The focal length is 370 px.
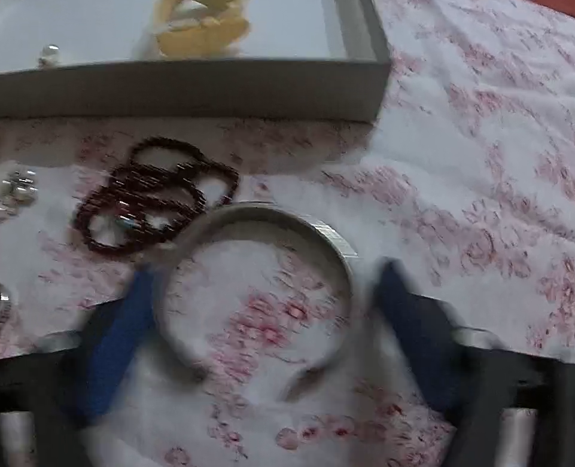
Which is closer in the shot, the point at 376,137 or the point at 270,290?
the point at 270,290

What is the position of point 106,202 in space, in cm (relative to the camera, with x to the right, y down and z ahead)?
(-7.2, -1.0, 13.5)

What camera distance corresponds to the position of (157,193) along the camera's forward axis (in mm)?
137

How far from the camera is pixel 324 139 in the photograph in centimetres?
15.5

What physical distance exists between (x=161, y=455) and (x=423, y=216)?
0.125 metres

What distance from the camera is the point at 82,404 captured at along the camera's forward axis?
0.062 meters

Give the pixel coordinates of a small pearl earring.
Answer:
[48,55]

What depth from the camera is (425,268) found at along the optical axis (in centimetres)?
12.8

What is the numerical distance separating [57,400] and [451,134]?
0.179 metres

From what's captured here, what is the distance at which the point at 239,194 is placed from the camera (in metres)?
0.141

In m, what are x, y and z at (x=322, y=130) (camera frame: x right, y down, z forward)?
(0.016, -0.045, 0.157)

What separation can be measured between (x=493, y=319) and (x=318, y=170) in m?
0.091

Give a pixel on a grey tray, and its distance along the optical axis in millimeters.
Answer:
[149, 94], 144 millimeters

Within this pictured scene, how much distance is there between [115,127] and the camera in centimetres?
15.6

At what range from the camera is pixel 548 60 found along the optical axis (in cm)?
20.4

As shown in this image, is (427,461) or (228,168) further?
(228,168)

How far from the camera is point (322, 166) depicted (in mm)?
148

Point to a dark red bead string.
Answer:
[155,195]

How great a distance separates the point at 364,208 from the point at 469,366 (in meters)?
0.080

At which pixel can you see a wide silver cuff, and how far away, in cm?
[259,292], 12.3 cm

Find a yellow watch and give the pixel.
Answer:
[206,13]

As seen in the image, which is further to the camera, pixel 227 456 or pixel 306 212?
pixel 306 212
